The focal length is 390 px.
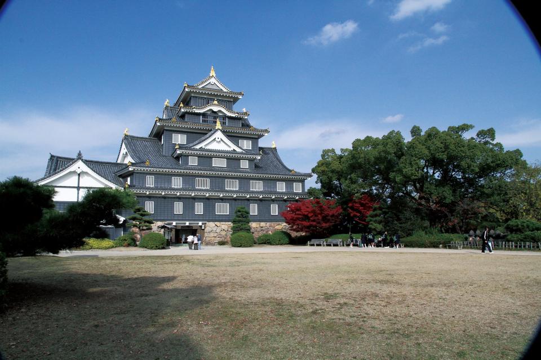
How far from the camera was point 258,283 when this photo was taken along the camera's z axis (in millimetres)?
12234

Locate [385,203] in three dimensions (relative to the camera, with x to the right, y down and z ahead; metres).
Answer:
(10.49, 2.11, 35.28)

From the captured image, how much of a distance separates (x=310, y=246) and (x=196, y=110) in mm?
20604

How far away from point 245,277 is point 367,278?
4207 millimetres

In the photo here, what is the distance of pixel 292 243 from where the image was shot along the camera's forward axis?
131ft

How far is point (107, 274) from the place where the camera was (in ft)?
47.9

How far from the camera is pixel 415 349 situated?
5770 millimetres

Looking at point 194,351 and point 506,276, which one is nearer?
point 194,351

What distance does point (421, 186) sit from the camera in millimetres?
33781

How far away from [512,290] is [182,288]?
9131mm

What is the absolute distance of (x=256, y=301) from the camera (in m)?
9.27

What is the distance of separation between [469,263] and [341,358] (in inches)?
576

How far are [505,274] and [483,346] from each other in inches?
370

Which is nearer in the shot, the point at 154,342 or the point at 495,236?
the point at 154,342

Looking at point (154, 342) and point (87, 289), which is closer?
point (154, 342)

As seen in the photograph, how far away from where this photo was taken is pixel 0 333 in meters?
6.71

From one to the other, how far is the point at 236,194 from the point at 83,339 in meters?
33.3

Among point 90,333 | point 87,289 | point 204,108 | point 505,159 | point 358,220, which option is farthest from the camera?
point 204,108

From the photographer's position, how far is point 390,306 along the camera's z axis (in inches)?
338

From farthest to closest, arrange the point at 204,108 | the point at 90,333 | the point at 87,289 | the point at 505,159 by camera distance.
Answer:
the point at 204,108
the point at 505,159
the point at 87,289
the point at 90,333

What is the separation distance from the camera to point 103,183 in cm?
3612

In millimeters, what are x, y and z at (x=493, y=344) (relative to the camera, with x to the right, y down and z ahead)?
(3412, 2519, 5906)

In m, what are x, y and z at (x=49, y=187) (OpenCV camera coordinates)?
(-6.68, 0.22, 11.68)
